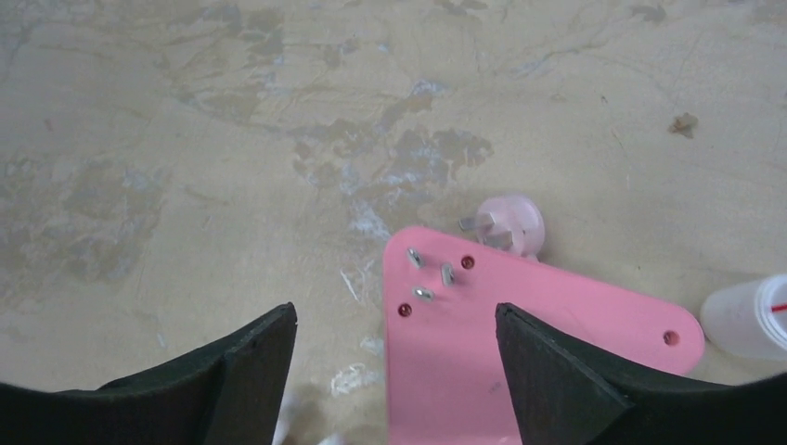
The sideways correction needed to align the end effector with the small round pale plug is 6 cm to the right.
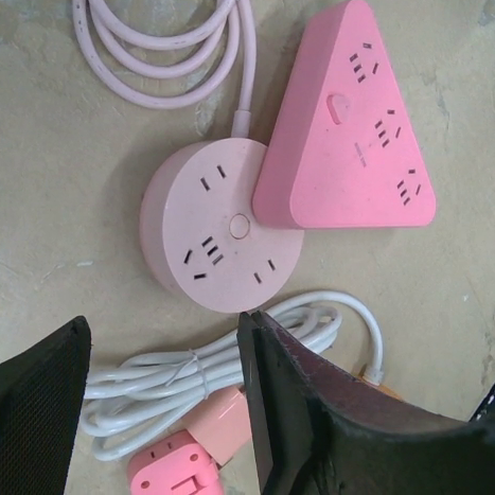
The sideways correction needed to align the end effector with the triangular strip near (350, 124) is 9 cm to the right.
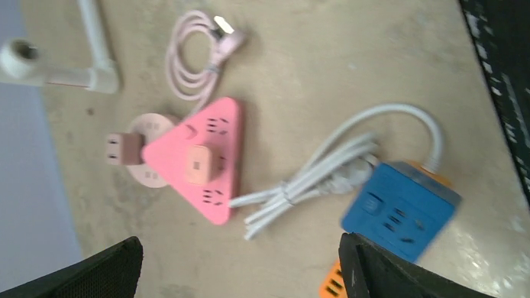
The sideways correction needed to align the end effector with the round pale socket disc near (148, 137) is 15 cm to the left.
